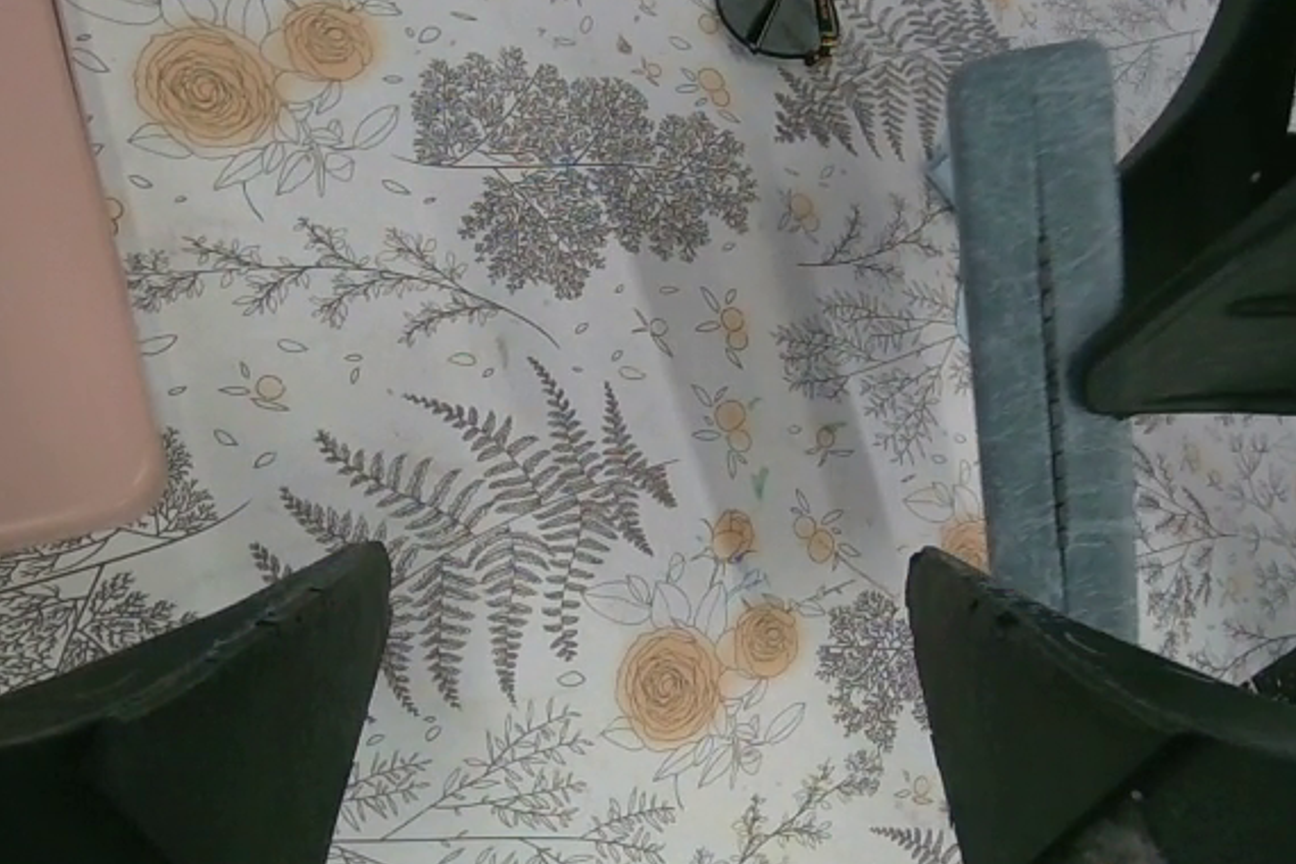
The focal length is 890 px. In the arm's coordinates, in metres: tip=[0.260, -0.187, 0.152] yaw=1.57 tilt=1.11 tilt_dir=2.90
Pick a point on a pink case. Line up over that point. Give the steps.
Pink case: at (42, 442)
Where the gripper would land: (447, 591)
Offset right in the picture ~ -0.106 m
Offset up in the picture ~ 0.031 m
Picture right, in the arm's axes = (cos(yaw), sin(yaw)) = (cos(1.57), sin(1.57)) = (0.001, 1.000)
Picture up, in the arm's axes = (-sin(yaw), cos(yaw)) = (-1.000, 0.001)
Move = offset right * picture right + offset up * picture up = -0.106 * (0.001, 1.000) + 0.031 * (-1.000, 0.001) = (-0.031, -0.106) m
Target = tip + move = (0.260, -0.187) + (-0.031, -0.106) = (0.229, -0.293) m
Distance to move = sqrt((-0.031)**2 + (-0.106)**2) = 0.110 m
Already lined up (within 0.02 m)? 0.110 >= 0.02, so no
